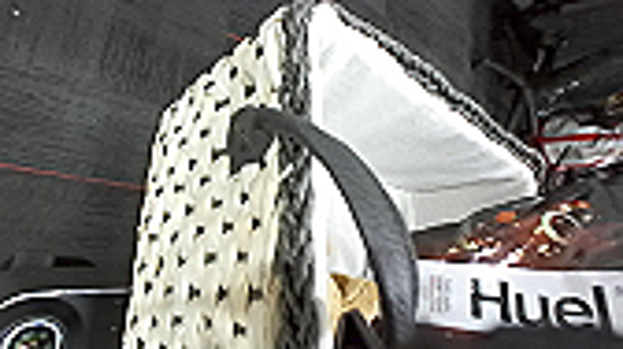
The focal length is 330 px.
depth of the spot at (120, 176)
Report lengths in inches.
28.0 inches.
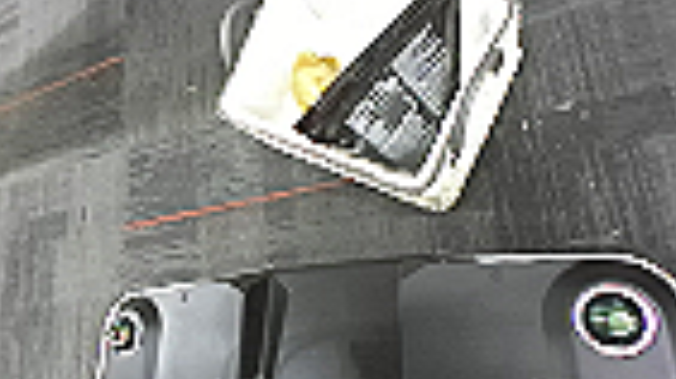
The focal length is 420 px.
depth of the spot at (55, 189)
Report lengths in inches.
42.4 inches.
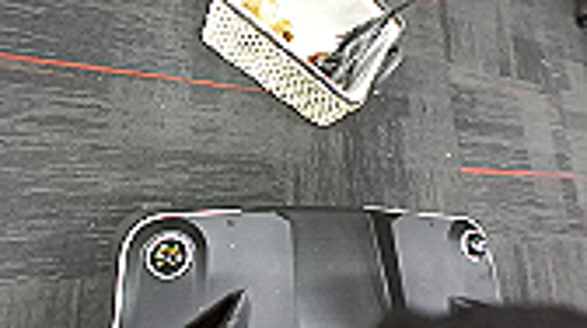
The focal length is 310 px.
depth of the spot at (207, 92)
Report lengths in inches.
29.3 inches.
